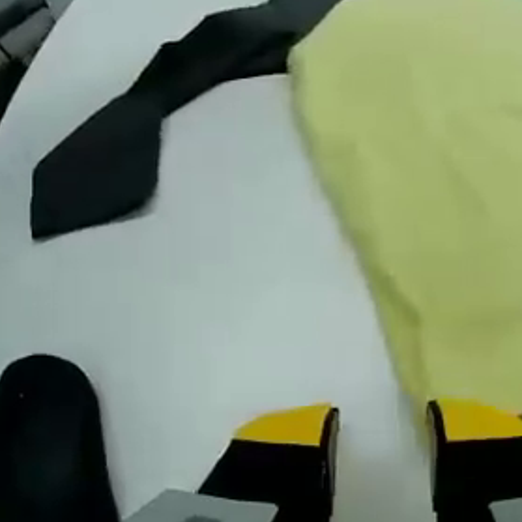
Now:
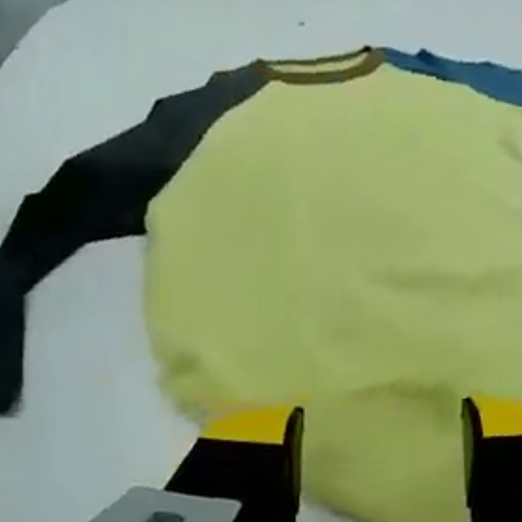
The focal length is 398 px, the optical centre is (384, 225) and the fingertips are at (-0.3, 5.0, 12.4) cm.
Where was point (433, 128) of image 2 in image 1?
[520, 25]
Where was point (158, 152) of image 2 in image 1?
[287, 21]
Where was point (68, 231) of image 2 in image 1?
[205, 72]
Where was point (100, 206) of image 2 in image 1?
[237, 54]
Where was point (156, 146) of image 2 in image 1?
[282, 19]
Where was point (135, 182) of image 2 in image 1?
[271, 38]
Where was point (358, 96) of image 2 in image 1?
[450, 1]
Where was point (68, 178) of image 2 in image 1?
[208, 30]
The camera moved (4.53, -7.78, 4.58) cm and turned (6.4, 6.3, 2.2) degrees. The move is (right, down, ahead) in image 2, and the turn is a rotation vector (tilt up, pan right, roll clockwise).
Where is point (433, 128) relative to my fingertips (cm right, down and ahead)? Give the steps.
In image 1: (520, 25)
Lens distortion: too large to triangulate
Estimated depth ≈ 31.4 cm
Right of the camera ≈ 3.9 cm
Down from the camera ≈ -7.9 cm
Offset = (right, down, depth) - fingertips = (3.9, -7.9, 31.4) - (-0.3, 5.0, 12.4) = (4.2, -12.9, 19.0) cm
Between the fingers? no
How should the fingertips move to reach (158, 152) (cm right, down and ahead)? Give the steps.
In image 1: (287, 21)
Lens distortion: too large to triangulate
Estimated depth ≈ 24.8 cm
Right of the camera ≈ -16.2 cm
Down from the camera ≈ -5.2 cm
Offset = (right, down, depth) - fingertips = (-16.2, -5.2, 24.8) - (-0.3, 5.0, 12.4) = (-15.9, -10.2, 12.4) cm
Between the fingers? no
